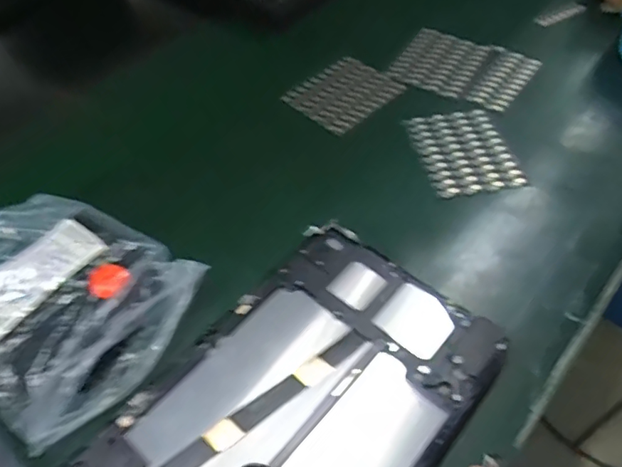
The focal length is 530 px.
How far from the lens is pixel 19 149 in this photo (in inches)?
40.46

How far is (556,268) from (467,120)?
0.17m

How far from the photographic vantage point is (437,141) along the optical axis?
475mm

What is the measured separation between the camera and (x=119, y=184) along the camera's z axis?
1.12m

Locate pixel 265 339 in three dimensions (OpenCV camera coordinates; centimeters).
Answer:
(-2.9, 6.6, 33.0)

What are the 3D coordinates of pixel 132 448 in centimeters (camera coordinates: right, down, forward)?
(-9.8, 11.9, 29.0)

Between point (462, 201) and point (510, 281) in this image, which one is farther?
point (462, 201)

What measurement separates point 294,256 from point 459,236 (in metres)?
0.14

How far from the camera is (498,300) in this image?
14.88 inches

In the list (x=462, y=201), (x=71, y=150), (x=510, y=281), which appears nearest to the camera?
(x=510, y=281)

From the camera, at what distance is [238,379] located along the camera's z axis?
31.4 cm

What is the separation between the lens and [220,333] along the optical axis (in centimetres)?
33.5

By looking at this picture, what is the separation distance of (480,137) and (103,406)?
0.37 m

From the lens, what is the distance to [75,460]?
0.29 metres

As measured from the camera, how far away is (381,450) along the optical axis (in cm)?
29.3

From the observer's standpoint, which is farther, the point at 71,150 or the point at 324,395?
the point at 71,150

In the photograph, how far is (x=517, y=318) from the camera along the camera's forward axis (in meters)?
0.37

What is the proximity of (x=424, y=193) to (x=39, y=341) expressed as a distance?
0.31 m

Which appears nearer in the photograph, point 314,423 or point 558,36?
point 314,423

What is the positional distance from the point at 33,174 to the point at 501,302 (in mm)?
978

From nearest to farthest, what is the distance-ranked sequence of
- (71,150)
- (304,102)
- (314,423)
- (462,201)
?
(314,423)
(462,201)
(304,102)
(71,150)

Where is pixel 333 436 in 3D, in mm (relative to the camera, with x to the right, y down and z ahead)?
(13, 115, 299)

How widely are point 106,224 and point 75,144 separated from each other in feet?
2.46
